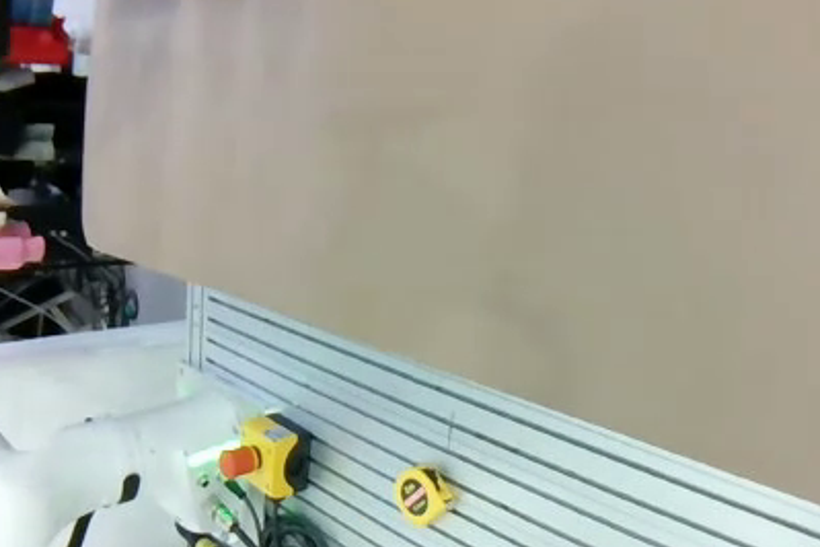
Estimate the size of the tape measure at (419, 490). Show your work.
Actual size: about 5.7 cm
Opposite edges: (406, 470), (437, 517)
Size in pixels = sqrt((437 - 406)^2 + (517 - 470)^2) = 56 px
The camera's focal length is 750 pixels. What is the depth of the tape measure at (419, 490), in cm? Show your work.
Distance from the camera = focal length * actual size / size in pixels = 750 * 5.7 / 56 = 76.3 cm
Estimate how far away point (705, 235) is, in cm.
39.4
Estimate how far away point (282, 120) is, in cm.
62.6
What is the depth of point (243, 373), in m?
0.970
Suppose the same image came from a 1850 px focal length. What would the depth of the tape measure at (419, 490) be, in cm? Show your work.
Distance from the camera = focal length * actual size / size in pixels = 1850 * 5.7 / 56 = 188.3 cm
